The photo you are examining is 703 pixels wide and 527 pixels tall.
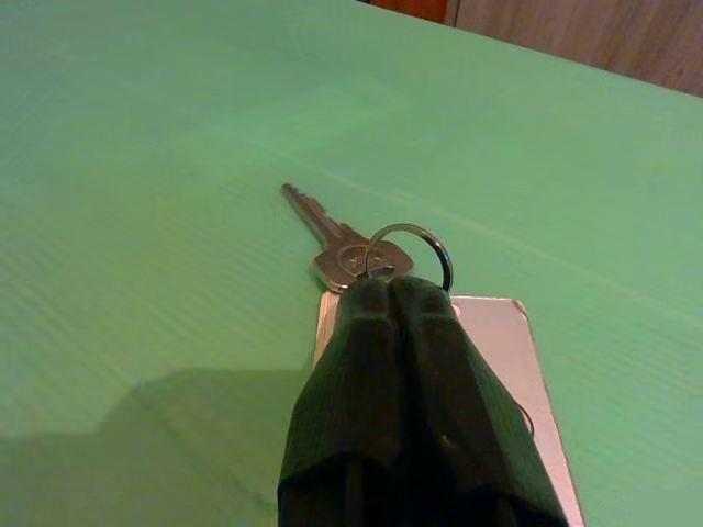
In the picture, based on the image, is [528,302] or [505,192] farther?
[505,192]

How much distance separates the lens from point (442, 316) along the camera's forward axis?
3.36 inches

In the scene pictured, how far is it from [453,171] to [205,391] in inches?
4.60

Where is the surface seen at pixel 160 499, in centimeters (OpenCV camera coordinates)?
(-4.0, 4.8, 9.1)

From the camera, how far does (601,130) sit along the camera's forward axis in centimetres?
19.5

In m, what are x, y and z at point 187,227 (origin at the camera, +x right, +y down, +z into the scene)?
(-0.054, -0.012, 0.145)

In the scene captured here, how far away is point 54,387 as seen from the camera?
107mm

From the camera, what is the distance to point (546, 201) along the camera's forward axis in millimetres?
162

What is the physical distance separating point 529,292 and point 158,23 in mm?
248

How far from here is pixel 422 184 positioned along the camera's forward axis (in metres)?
0.165

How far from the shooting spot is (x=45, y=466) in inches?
3.77

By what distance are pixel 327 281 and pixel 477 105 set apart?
122 millimetres

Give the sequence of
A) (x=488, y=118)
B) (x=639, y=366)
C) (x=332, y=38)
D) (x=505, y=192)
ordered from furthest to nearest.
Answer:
(x=332, y=38)
(x=488, y=118)
(x=505, y=192)
(x=639, y=366)

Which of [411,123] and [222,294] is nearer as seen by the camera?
[222,294]

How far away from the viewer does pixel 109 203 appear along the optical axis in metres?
0.152

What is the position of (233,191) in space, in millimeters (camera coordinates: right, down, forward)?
(-43, -26, 158)

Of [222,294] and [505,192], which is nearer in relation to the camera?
[222,294]

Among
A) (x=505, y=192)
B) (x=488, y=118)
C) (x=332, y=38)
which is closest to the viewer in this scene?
(x=505, y=192)

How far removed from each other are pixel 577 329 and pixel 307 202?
0.306 ft

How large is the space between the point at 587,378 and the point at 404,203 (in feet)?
0.255

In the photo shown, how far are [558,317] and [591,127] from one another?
11.1 cm

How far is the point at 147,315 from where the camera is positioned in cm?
12.2

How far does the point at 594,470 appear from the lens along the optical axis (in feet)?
0.331
